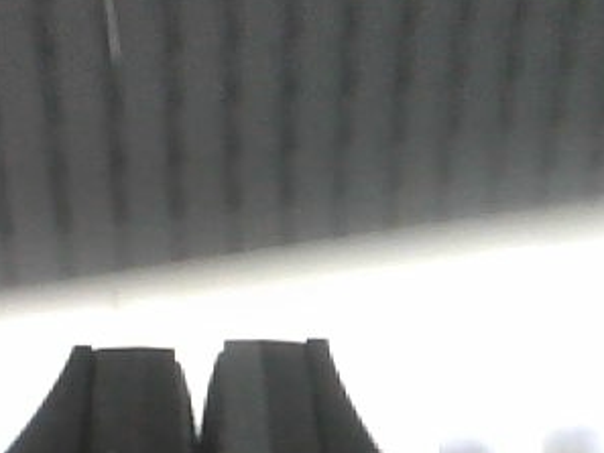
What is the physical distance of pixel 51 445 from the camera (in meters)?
0.088

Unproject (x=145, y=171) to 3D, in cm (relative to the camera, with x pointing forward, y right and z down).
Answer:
(26.5, -4.2, -1.5)

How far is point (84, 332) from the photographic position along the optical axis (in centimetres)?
28.3

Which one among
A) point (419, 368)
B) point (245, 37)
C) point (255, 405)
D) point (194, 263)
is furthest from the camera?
point (419, 368)

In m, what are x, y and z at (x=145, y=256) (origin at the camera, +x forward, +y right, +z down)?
(0.278, -0.044, 0.009)

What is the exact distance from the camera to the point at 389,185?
0.954ft

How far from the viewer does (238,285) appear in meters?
0.292

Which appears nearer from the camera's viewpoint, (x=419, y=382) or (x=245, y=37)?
(x=245, y=37)

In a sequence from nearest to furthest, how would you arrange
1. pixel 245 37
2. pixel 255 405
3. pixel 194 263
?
pixel 255 405 < pixel 245 37 < pixel 194 263

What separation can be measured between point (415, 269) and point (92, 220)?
3.94 inches

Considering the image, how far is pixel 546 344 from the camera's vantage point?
1.040 ft

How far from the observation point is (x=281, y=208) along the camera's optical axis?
284 millimetres

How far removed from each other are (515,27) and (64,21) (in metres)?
0.123

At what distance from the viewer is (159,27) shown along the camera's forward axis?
0.809 feet

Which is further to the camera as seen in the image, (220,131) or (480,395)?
(480,395)

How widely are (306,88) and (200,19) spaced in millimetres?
36

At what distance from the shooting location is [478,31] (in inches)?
10.84

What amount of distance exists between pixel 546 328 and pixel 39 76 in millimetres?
173

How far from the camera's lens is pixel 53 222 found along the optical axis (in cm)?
26.4

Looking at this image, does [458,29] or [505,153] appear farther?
[505,153]

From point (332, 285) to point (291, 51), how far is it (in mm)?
76

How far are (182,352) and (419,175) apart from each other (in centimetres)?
8.8

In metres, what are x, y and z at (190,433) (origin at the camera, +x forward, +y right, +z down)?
(0.098, -0.011, 0.020)
